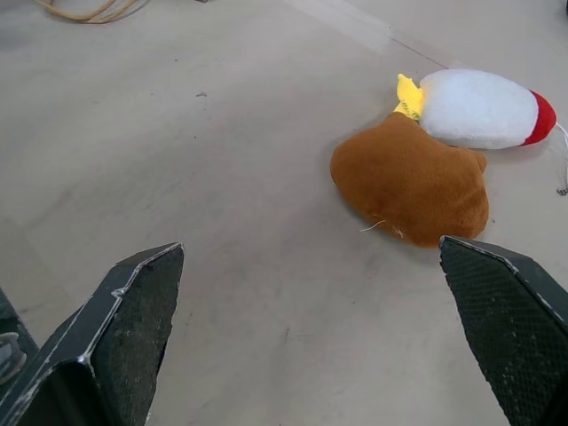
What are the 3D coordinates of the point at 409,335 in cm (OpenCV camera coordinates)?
(6.8, 6.4, 18.2)

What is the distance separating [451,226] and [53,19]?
383mm

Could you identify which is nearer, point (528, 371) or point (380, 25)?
point (528, 371)

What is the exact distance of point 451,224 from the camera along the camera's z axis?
0.200m

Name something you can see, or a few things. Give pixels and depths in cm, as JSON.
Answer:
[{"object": "white plush toy", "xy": [474, 107], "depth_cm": 24.0}, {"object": "orange-brown plush toy", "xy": [413, 182], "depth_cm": 19.8}]

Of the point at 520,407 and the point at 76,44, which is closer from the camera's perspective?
the point at 520,407

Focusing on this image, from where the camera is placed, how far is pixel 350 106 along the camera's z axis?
284mm

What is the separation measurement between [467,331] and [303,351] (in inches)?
4.00

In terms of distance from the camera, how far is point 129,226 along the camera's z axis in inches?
8.29

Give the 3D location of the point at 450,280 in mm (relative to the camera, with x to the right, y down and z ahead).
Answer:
(49, 19, 99)

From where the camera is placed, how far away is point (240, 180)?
234mm

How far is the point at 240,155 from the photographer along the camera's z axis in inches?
9.69

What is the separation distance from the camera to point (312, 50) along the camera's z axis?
1.073 ft

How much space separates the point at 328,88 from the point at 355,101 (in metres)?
0.026

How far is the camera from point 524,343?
6.8 centimetres

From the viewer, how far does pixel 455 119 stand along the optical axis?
0.246 m

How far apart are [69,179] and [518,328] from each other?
0.248 metres

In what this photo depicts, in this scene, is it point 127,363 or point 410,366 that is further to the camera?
point 410,366
